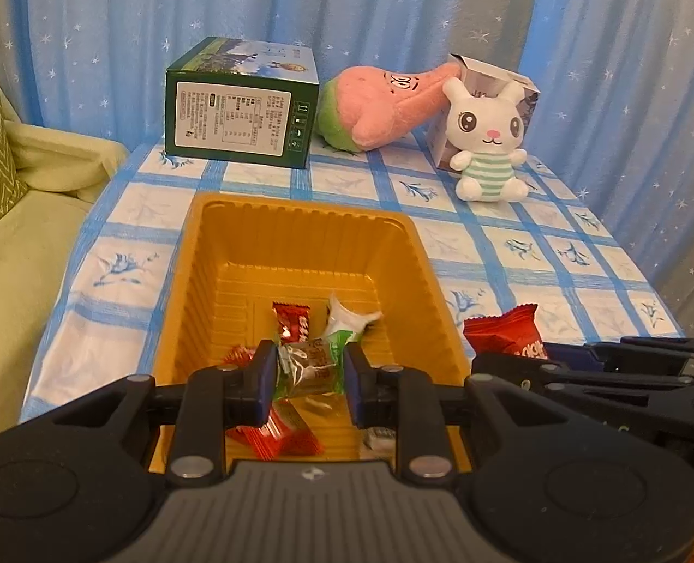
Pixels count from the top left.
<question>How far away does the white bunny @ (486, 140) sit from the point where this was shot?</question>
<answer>54.3 centimetres</answer>
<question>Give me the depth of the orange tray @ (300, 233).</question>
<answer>39.4 centimetres</answer>
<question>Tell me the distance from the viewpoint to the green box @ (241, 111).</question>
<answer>48.9 centimetres</answer>
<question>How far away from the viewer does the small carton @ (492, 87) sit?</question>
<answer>56.1 centimetres</answer>
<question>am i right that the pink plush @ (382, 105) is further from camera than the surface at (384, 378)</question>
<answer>yes</answer>
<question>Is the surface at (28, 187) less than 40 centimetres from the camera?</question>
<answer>no</answer>
